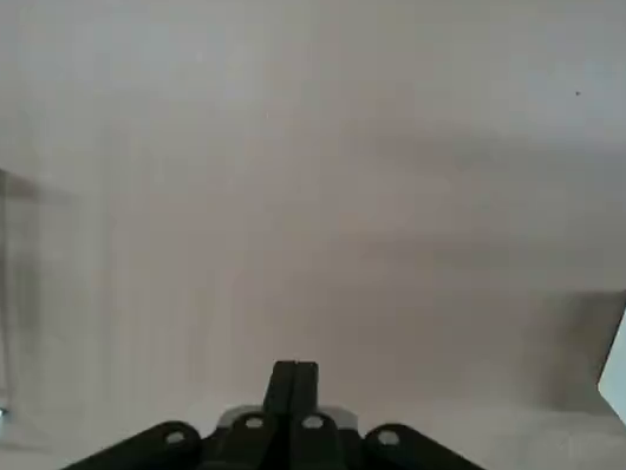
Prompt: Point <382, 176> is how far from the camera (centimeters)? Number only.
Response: 45.6

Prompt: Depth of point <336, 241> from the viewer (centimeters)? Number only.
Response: 47.7

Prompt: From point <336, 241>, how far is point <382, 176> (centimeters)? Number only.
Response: 8.2

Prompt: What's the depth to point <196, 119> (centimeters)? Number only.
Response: 44.6

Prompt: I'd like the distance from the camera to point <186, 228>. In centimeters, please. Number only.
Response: 47.8

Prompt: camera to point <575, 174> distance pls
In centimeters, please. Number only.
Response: 44.9

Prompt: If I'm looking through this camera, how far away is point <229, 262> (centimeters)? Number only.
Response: 48.8

